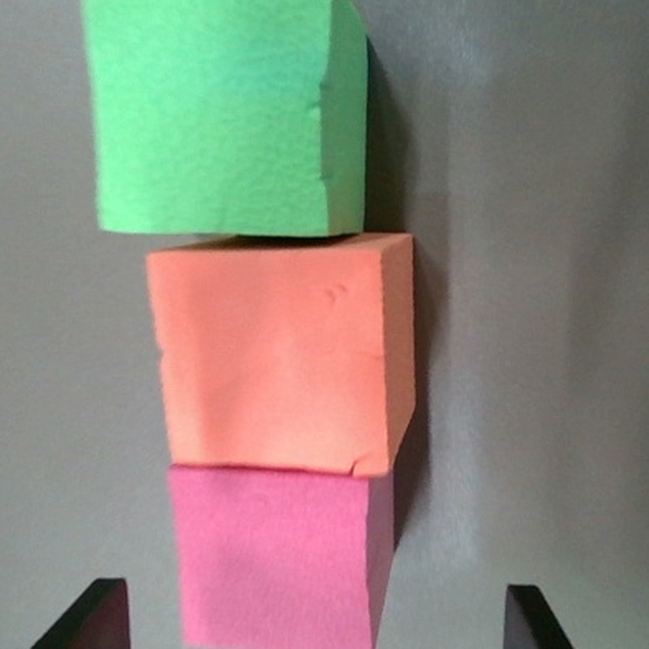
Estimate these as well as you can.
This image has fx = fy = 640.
end effector tip to the pink block at x=284, y=550 distance	21 millimetres
end effector aim correction toward the orange-red block at x=284, y=336	8 millimetres to the left / 72 millimetres up
